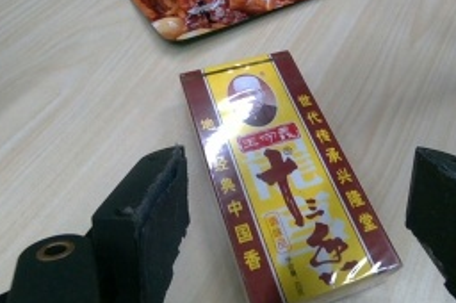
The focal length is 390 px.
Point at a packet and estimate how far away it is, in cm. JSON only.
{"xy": [310, 243], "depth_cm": 14.7}
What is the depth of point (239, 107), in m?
0.182
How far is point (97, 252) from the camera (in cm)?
7.0
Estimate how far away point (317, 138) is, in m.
0.174
